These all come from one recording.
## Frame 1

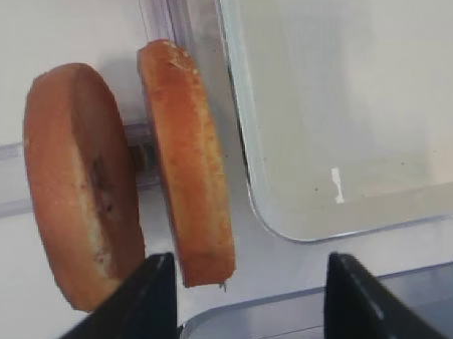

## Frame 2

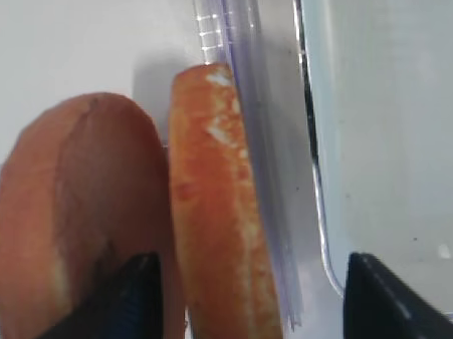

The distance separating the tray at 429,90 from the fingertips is 3.9 in.
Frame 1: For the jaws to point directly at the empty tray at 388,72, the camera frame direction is up.
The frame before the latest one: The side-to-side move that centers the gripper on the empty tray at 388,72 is 2.8 in right.
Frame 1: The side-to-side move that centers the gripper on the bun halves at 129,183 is 2.1 in left.
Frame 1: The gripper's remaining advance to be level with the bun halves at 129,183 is 3.8 in.
